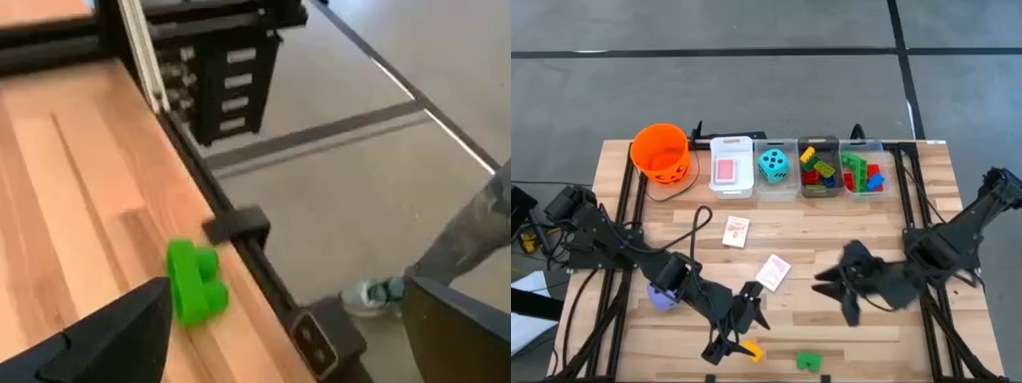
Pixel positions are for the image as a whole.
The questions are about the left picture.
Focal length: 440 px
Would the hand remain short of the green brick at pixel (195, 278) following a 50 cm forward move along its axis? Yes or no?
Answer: No
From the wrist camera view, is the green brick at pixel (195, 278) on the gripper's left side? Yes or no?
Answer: Yes
